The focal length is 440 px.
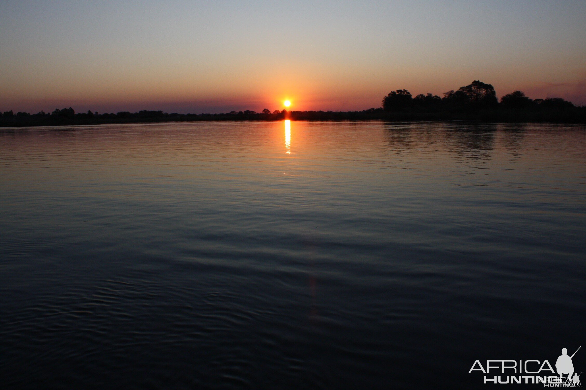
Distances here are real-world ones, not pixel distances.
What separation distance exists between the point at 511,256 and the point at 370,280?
10.9 ft

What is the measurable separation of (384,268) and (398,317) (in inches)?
77.3

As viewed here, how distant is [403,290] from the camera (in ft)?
23.4

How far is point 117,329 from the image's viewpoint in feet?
19.1

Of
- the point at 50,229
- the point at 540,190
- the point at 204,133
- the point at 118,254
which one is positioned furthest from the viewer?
the point at 204,133

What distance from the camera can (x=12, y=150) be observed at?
38.1 m

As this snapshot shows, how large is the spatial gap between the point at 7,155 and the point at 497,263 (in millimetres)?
35500

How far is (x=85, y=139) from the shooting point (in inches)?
2060

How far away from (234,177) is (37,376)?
1586 cm

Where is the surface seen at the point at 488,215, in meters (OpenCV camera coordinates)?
(5.45, 0.58, 12.18)

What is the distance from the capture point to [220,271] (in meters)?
7.98

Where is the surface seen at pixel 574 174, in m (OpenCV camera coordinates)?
(12.93, -0.92, 20.00)

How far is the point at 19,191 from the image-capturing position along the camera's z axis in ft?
56.4

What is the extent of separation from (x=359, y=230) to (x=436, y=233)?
182 centimetres

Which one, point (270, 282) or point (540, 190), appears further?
point (540, 190)

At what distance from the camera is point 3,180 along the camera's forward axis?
20.4 meters

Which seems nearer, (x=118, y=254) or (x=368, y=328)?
(x=368, y=328)

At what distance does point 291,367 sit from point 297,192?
11.4 meters

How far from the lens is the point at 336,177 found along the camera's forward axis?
20078 millimetres

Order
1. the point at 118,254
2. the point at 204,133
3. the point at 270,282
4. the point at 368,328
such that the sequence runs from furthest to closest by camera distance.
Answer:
the point at 204,133 → the point at 118,254 → the point at 270,282 → the point at 368,328

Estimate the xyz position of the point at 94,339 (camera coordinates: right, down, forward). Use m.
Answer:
(-2.55, 1.86, 5.60)

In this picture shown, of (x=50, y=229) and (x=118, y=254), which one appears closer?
(x=118, y=254)

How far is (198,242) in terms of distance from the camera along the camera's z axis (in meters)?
9.94
